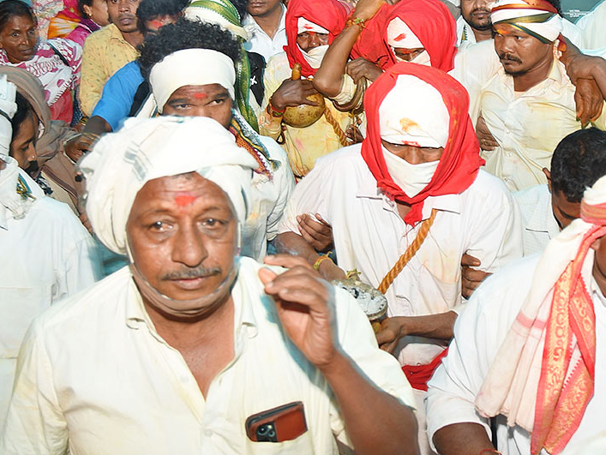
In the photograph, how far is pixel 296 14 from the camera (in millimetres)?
4656

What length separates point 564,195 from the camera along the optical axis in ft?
8.56

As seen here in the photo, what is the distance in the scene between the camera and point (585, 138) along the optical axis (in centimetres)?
257

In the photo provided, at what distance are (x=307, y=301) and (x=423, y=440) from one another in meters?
1.42

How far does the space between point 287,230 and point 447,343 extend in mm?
788

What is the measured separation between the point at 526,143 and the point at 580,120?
0.29 m

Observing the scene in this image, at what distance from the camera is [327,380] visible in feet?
5.53

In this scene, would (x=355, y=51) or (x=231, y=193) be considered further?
(x=355, y=51)

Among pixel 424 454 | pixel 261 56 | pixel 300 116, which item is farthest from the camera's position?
pixel 261 56

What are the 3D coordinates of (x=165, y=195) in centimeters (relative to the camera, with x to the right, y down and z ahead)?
(-31, -7, 180)

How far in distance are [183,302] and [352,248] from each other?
1346 millimetres

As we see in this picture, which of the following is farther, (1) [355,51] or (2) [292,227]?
(1) [355,51]

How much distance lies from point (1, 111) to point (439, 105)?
5.11 feet

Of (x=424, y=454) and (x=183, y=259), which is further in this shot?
(x=424, y=454)

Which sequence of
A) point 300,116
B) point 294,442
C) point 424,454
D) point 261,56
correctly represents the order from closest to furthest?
1. point 294,442
2. point 424,454
3. point 300,116
4. point 261,56

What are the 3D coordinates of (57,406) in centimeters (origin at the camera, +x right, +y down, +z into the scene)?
(-56, 40, 187)

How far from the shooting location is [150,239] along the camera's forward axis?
183cm

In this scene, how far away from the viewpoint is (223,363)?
1858mm

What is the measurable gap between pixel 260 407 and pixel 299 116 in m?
2.51

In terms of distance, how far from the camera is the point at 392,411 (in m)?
1.77

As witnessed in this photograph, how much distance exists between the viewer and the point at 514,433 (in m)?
2.15

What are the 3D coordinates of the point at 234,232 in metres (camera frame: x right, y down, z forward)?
(-0.16, 0.01, 1.87)

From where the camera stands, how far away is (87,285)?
2.72 metres
